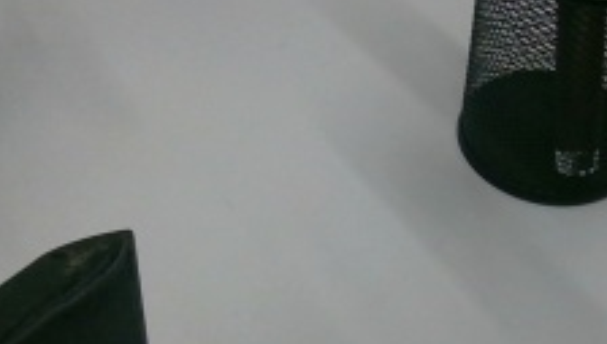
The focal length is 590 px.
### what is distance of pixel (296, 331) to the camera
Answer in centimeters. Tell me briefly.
21.4 cm.

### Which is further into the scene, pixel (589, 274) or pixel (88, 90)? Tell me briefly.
Pixel (88, 90) is farther.

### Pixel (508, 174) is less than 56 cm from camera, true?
yes

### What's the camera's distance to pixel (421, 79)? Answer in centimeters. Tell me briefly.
That's 30.1 cm.

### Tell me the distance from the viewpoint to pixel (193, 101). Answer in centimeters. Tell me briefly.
The depth is 31.0 cm.

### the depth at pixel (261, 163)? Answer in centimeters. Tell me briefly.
It's 27.5 cm away.

